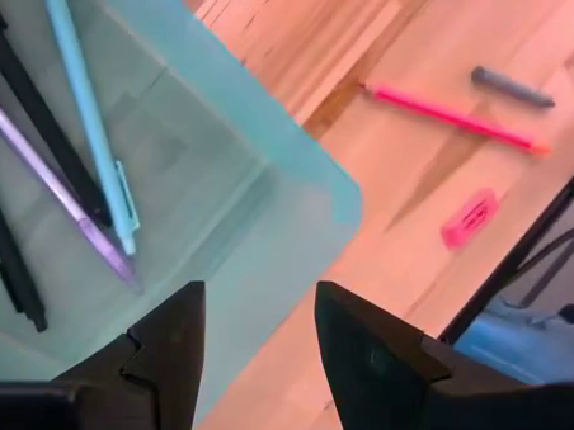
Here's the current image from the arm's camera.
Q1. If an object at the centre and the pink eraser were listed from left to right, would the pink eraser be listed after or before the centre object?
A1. after

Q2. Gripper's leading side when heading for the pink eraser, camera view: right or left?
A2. right

